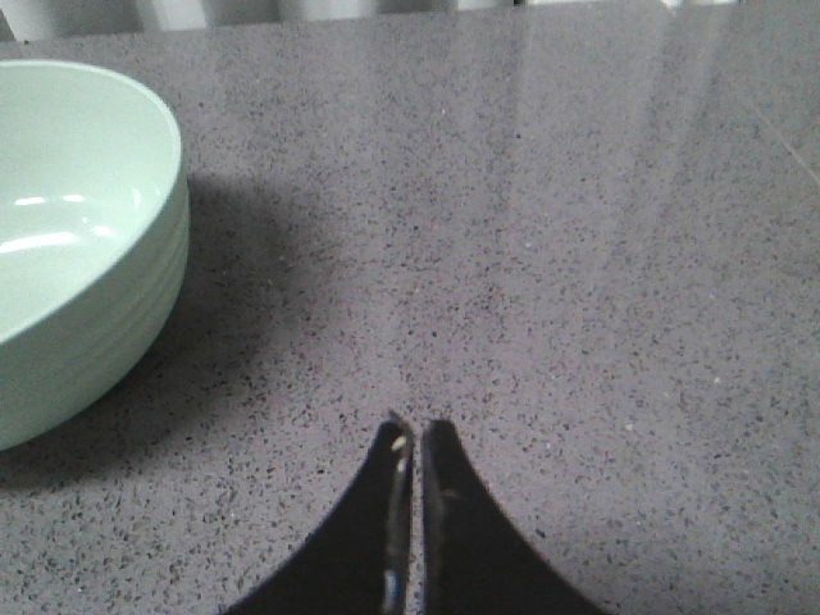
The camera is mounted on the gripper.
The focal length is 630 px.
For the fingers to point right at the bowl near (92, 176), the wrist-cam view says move up.
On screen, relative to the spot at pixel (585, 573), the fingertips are higher.
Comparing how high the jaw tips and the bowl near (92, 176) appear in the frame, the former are lower.
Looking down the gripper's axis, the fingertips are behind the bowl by 23.2 cm.
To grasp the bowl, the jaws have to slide left.
